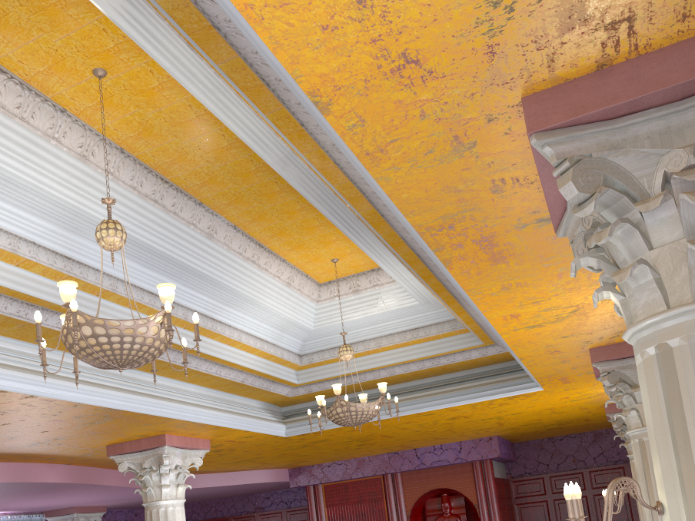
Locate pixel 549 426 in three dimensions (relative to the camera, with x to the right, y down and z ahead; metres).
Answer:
(4.07, 3.26, 12.96)

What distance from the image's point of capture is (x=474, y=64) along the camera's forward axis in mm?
2547

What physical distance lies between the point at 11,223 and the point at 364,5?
160 inches

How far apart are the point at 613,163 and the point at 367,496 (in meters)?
13.1

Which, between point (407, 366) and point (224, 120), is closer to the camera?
point (224, 120)

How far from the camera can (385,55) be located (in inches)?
96.3

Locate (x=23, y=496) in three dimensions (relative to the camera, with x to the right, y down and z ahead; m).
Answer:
(-5.94, 4.20, 11.28)

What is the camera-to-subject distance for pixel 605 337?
6.52 m

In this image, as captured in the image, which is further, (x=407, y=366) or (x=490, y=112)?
(x=407, y=366)

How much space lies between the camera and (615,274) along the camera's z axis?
2663 millimetres

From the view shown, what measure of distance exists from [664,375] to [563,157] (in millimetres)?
913

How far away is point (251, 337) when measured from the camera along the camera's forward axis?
841 cm

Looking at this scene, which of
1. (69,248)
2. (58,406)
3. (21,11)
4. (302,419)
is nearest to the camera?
(21,11)

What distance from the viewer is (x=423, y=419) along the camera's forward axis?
1018 cm

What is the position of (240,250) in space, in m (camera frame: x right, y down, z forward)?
(-1.16, -0.09, 7.36)

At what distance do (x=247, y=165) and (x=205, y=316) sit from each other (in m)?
2.12

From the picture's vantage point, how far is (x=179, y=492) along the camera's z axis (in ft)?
29.0

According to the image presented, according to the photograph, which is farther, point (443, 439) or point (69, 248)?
point (443, 439)

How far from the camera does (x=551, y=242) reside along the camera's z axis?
4.12 metres

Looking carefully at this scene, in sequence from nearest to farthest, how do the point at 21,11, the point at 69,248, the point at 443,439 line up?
the point at 21,11
the point at 69,248
the point at 443,439

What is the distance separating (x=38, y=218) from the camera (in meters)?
5.45

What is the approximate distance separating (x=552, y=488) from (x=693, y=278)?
1371cm

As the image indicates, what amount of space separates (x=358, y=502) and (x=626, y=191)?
13.1 meters
